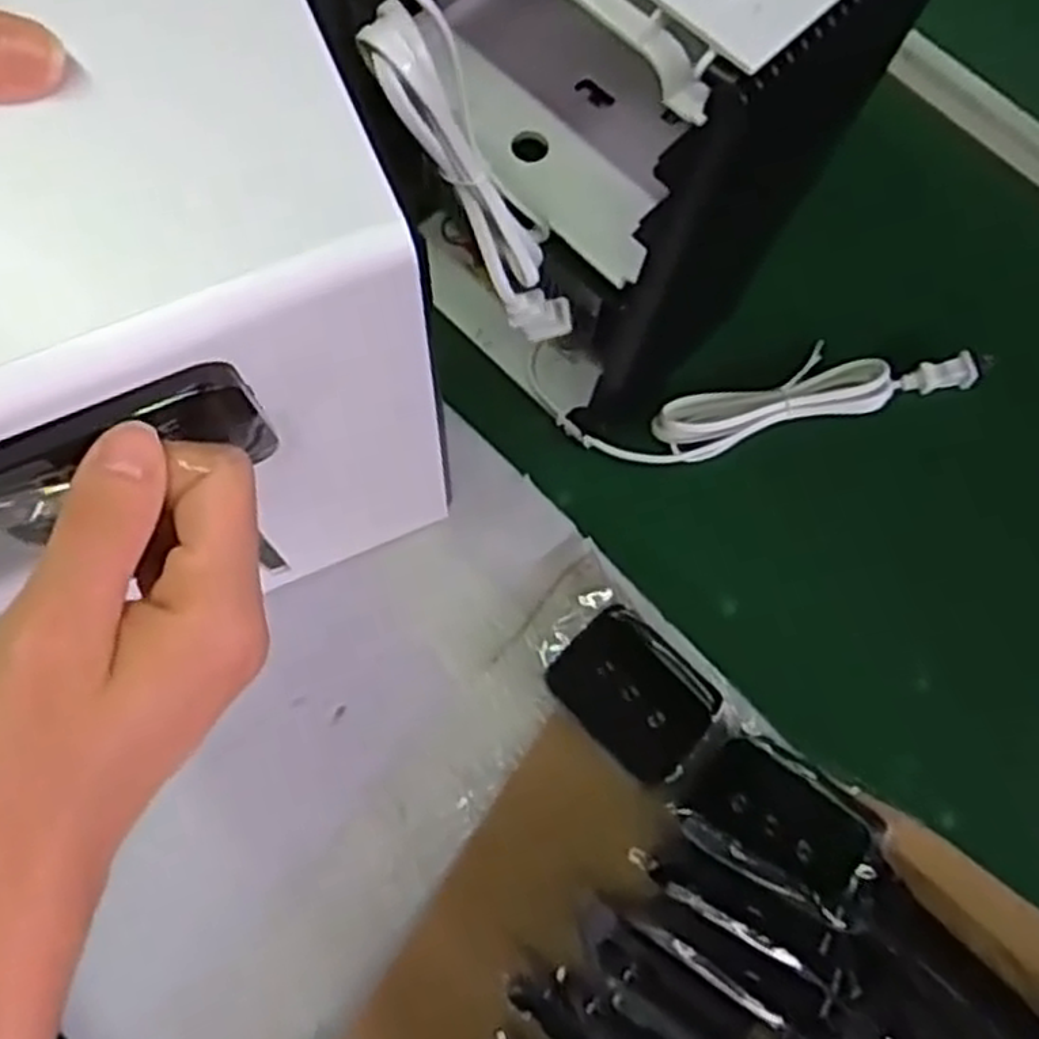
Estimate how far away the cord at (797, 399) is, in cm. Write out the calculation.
Opposite edges: (529, 388), (983, 373)
Physical size ≈ 28.2 cm
Apparent size = √((983 - 529)² + (388 - 373)²) = 454 px
Focal length ≈ 970 px
Depth = focal length · physical size / apparent size = 970 · 28.2 / 454 = 60.3 cm
